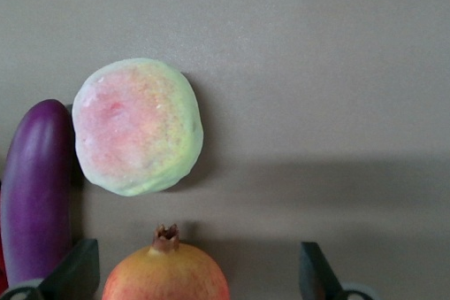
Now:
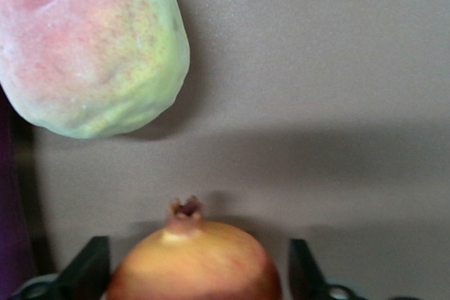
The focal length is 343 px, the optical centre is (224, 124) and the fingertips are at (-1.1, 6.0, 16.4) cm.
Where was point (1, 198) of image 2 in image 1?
[60, 227]
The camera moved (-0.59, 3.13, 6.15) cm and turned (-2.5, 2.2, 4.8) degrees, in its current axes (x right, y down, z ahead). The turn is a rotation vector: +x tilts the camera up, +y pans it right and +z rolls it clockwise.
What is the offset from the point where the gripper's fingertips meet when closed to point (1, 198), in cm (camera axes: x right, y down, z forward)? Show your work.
In image 1: (60, 227)
Lens distortion: small
With the camera's turn undone = (60, 227) rotated by (2.5, -2.2, -4.8) degrees = (55, 227)
Disparity in x = 55 - 1 = 54 px
Pixels from centre = 55 - 224 = -169 px
Depth = (focal length × move right - pixels from centre × move ahead) / disparity = (343 × (-0.59) - (-169) × 6.15) / 54 = (-202.37 - (-1039.35)) / 54 = 836.98 / 54 = 15.5 cm
Right of the camera = (x - centre x) × depth / focal length = (1 - 224) × 15.5 / 343 = -10.1 cm
Down from the camera = (y - centre y) × depth / focal length = (198 - 124) × 15.5 / 343 = 3.3 cm
From the fingertips = (right, down, depth) - fingertips = (-10.1, 3.3, 15.5) - (-1.1, 6.0, 16.4) = (-9.0, -2.7, -0.9) cm
Between the fingers? no
